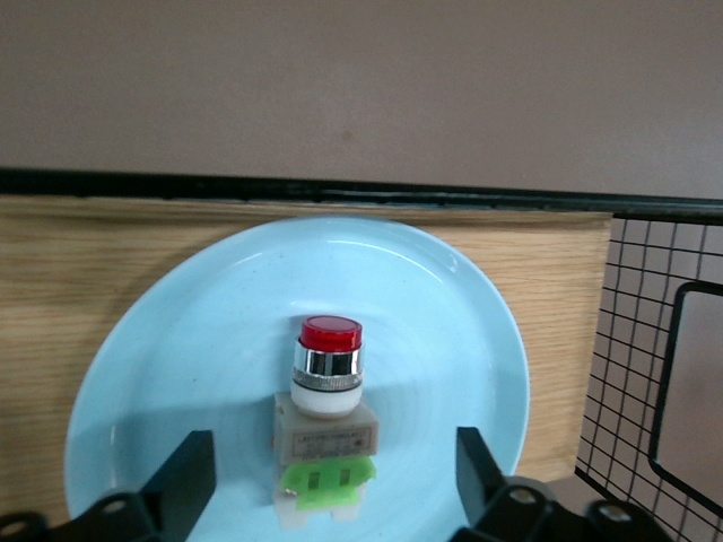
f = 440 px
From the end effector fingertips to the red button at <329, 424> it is 0.3 inches.
